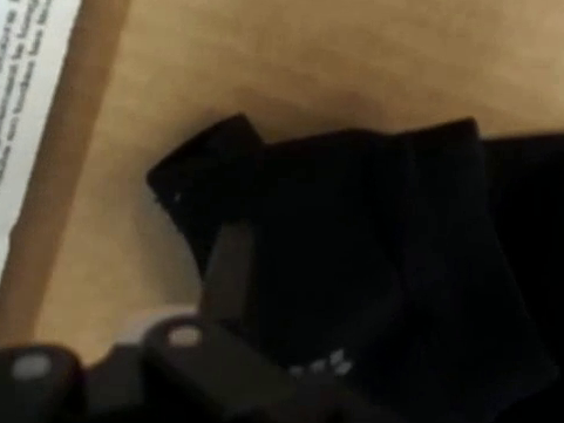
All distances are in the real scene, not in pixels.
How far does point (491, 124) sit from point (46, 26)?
95mm

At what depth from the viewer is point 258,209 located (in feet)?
0.559

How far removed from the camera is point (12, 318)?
0.203 metres

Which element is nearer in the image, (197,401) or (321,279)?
(197,401)

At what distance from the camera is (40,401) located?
0.104 metres

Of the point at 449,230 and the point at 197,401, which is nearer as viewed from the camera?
the point at 197,401

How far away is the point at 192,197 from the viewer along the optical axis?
6.94 inches

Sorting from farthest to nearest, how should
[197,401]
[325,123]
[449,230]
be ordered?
1. [325,123]
2. [449,230]
3. [197,401]

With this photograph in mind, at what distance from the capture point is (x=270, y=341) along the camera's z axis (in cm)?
17.4

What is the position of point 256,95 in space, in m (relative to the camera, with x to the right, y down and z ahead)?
(-0.005, -0.025, 0.186)

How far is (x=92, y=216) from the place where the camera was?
19.6 centimetres

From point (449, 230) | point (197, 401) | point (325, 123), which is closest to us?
point (197, 401)

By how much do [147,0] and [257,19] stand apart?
0.024 m

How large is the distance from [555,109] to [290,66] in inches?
2.29

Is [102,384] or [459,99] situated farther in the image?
[459,99]

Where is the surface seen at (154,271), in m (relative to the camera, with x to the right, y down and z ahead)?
(-0.029, 0.013, 0.198)

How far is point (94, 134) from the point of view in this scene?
0.627 ft

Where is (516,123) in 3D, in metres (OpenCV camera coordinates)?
(0.051, -0.019, 0.183)

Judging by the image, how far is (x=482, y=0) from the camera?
177 mm

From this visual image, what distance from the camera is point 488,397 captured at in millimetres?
175

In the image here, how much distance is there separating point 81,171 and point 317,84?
0.183 ft

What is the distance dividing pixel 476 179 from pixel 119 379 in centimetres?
8.0
